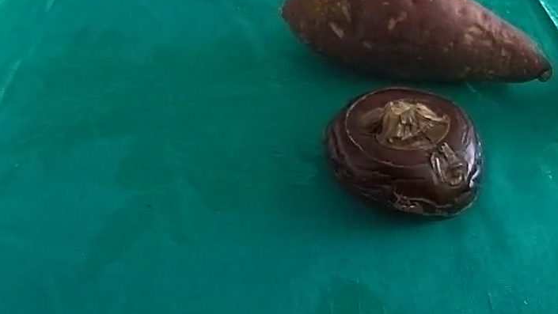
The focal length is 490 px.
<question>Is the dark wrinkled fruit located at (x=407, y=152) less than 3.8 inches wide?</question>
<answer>yes</answer>
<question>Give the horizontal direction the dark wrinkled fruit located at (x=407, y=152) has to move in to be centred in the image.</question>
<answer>left</answer>
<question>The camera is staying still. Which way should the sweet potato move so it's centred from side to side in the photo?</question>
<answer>left</answer>
